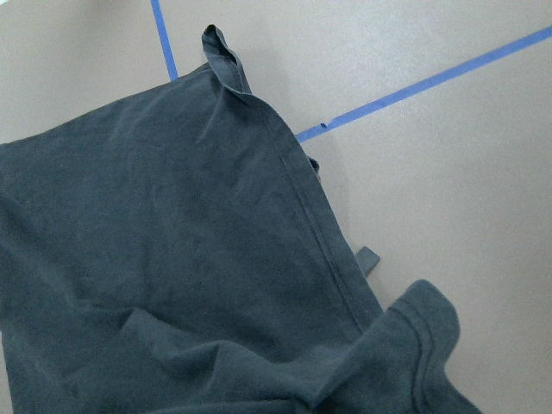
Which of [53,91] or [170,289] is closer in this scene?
[170,289]

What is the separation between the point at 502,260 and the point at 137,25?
0.467 meters

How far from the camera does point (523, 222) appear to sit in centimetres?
30.0

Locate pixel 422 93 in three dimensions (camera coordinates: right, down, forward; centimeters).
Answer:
(12.9, -10.0, 35.5)

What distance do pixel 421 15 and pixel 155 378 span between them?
0.405 metres

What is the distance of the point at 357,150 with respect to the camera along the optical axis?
0.356 metres

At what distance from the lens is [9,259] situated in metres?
0.409

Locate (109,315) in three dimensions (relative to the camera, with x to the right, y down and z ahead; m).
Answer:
(-0.150, 0.098, 0.358)

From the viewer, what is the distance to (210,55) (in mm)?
394

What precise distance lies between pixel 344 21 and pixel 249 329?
1.022 feet

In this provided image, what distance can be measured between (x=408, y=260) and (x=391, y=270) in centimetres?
1.5

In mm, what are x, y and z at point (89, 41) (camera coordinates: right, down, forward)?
(-236, -206, 501)

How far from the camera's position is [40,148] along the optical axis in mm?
435

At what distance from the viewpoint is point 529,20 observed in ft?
1.145

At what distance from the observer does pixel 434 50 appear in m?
0.365

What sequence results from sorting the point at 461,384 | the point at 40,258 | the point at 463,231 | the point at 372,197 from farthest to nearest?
the point at 40,258, the point at 372,197, the point at 463,231, the point at 461,384

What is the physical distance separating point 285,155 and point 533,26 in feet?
0.798

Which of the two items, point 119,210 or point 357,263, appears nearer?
point 357,263

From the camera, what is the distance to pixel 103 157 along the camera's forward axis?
1.356ft

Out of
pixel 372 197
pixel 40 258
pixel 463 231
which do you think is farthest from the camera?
pixel 40 258

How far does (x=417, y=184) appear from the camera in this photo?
331 millimetres

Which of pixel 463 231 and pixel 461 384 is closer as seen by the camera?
pixel 461 384

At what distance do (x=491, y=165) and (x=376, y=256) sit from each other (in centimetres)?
11.7
